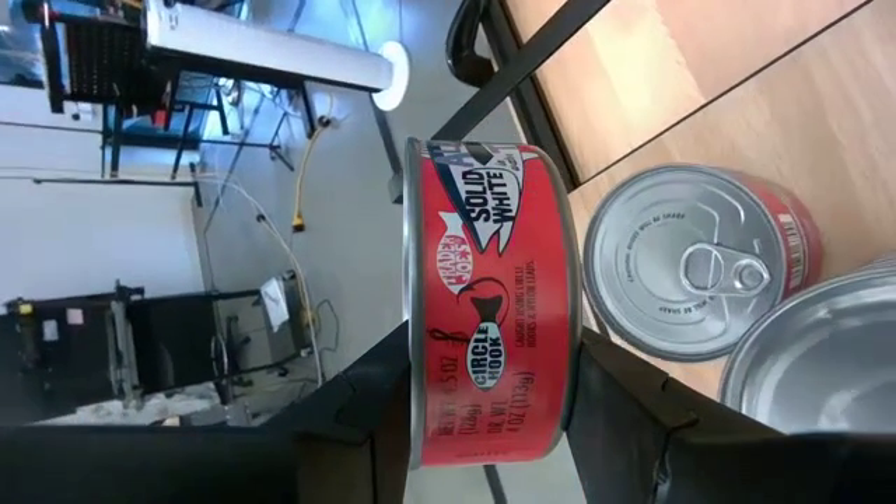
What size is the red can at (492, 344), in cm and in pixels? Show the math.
Actual size: about 7.0 cm
Endpoints: (492, 143), (492, 462)
Size in the image = 462 - 143 = 319 px
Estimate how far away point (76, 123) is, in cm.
324.3
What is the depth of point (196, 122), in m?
3.636
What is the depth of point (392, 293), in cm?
211.5
